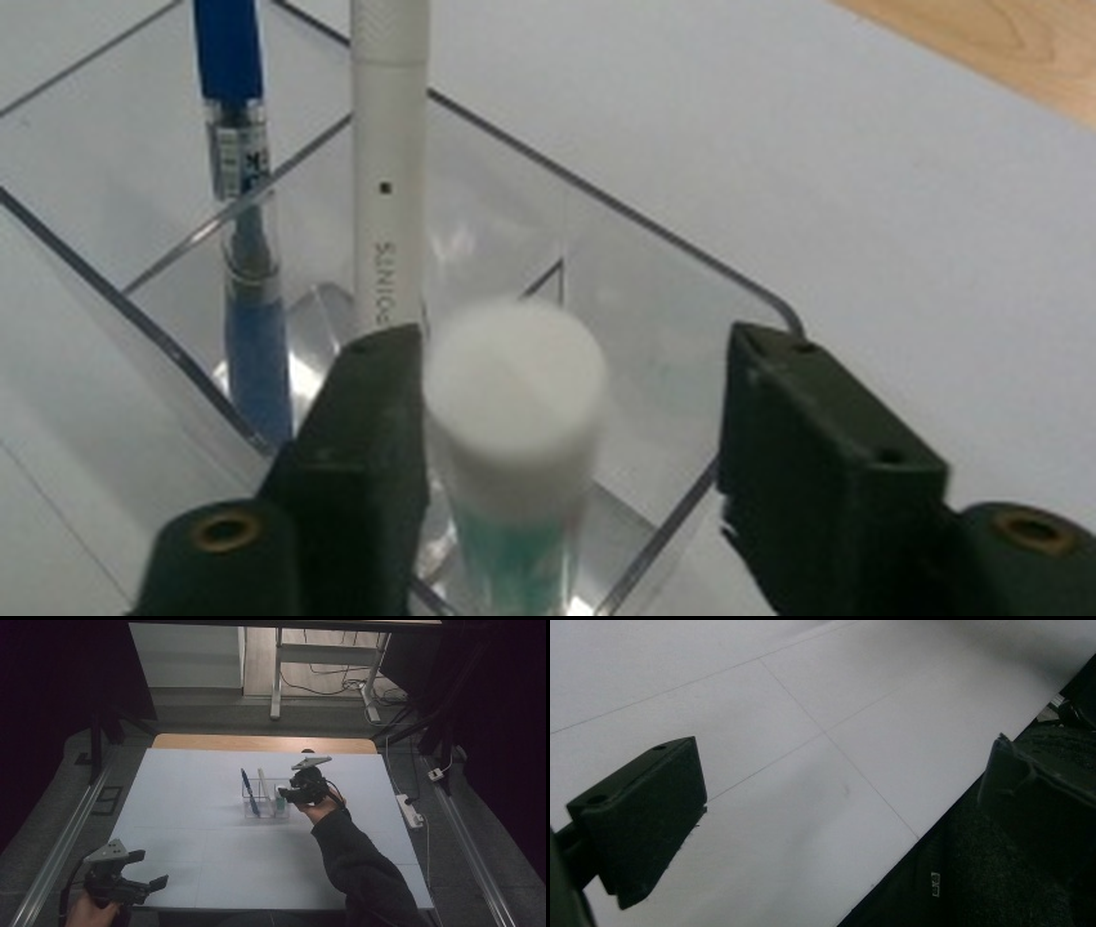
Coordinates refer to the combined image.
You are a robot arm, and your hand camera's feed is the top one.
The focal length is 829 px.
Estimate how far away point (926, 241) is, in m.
0.245
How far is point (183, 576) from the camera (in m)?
0.065
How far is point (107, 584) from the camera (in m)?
0.200
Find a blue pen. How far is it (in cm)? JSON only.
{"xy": [227, 63], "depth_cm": 15.6}
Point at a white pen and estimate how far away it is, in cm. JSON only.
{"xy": [389, 119], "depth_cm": 13.8}
